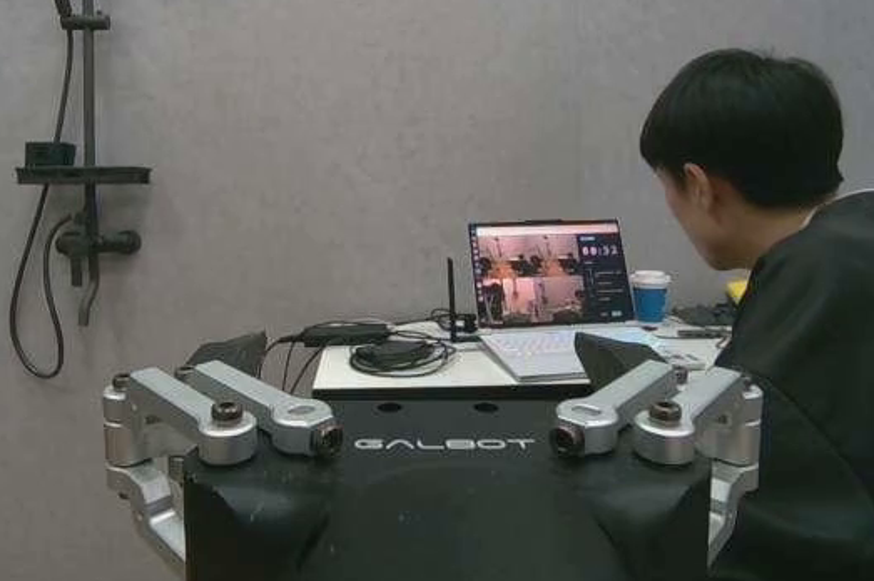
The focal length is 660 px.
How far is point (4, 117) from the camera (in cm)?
158.0
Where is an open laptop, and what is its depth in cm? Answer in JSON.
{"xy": [547, 293], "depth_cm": 137.5}
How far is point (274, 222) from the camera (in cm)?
160.3
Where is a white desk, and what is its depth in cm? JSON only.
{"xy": [366, 378], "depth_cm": 114.4}
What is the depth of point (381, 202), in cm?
160.9
